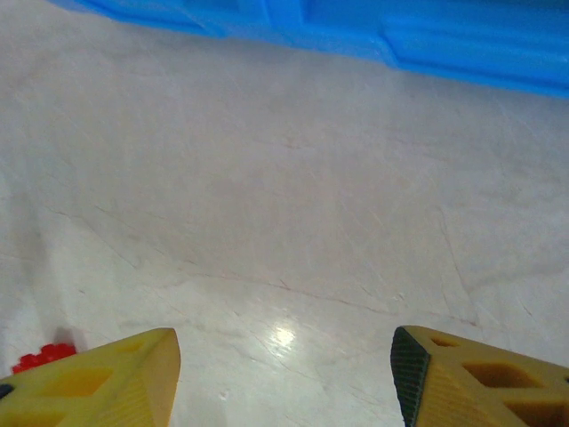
Hooking the blue bin at (507,44) and towing it leftward across the picture would take it which way, away from the centre or toward the centre?
Options: toward the centre | away from the centre
toward the centre
If the gripper slid straight sideways into the stray red lego brick at (52,351), which side of the stray red lego brick at (52,351), as the camera sees it, would not take the hit, left or right?
Options: right | left
left
If you covered the half of the photo that does show the stray red lego brick at (52,351), which half would stay visible, left or right?
Options: right | left
right
